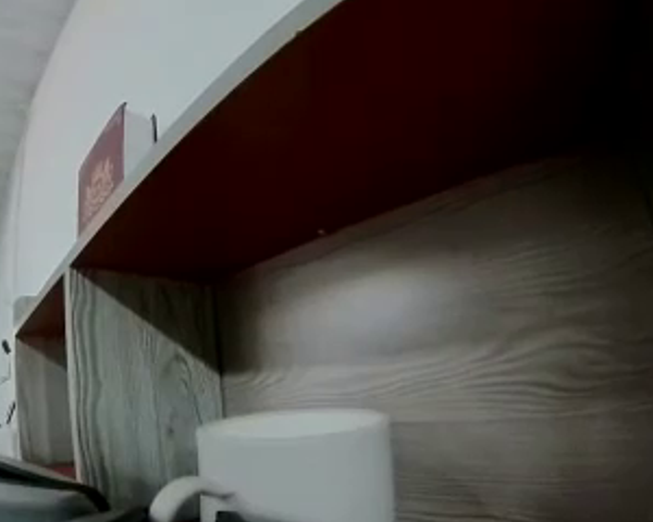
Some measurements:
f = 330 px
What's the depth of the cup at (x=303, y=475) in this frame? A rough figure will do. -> roughly 10 centimetres
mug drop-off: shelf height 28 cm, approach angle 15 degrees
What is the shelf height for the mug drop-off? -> 28 cm
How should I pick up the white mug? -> Grip it by the handle and keep it level in case there is something inside.
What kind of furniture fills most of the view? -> A wood-grain shelf unit
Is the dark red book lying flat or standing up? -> The dark red book is standing up.
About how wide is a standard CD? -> About 12 cm
